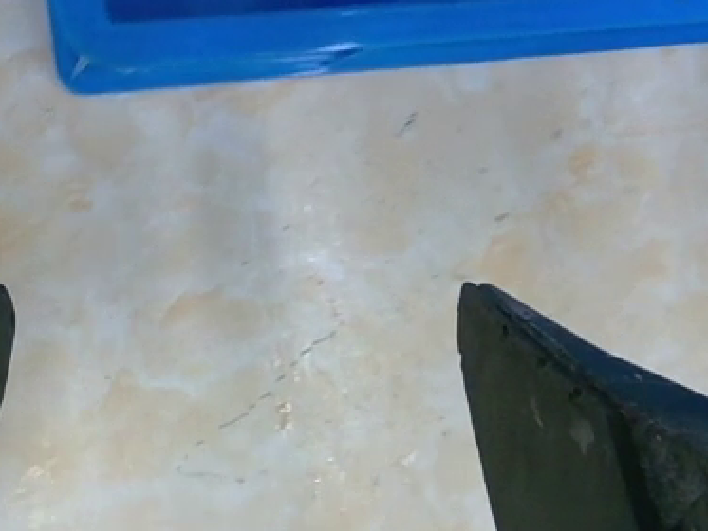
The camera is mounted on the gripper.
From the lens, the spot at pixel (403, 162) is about 0.29 m away.
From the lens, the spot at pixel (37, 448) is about 0.25 m away.
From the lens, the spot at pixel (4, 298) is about 0.14 m away.
